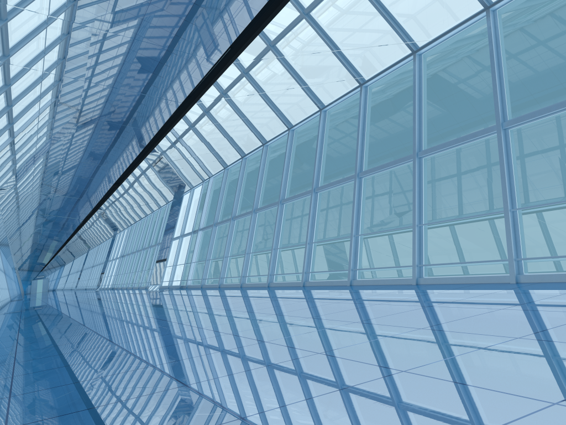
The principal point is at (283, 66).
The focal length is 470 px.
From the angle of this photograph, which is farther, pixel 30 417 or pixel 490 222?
pixel 490 222

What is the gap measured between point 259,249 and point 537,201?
33528mm

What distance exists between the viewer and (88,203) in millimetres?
18941

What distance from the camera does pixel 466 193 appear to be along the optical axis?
4829 cm

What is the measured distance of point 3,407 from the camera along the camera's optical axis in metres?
3.07

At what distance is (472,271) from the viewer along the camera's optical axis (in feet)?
147

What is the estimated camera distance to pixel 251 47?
6.89 m

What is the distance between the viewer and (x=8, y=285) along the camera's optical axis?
56.1 feet

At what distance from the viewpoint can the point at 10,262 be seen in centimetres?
1739

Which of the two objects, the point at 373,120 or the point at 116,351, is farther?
the point at 373,120

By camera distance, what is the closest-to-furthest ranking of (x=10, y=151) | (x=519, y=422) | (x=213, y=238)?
(x=519, y=422) → (x=10, y=151) → (x=213, y=238)

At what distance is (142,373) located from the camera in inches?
141

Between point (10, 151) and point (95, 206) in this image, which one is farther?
point (95, 206)

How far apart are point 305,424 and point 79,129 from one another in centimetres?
962

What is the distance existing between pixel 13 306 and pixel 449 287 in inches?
658

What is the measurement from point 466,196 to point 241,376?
5029cm

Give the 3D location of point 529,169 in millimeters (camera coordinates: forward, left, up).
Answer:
(51559, -27130, -11286)

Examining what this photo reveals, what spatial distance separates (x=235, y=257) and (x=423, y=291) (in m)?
29.0

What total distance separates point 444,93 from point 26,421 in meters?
54.0

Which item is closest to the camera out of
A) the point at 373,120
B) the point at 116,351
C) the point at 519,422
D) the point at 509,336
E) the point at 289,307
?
the point at 519,422

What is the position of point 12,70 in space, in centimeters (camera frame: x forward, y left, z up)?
(789, 456, -7)

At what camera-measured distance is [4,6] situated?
20.1ft

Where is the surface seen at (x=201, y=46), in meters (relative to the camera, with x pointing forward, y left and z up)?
(6.76, 1.18, 0.29)
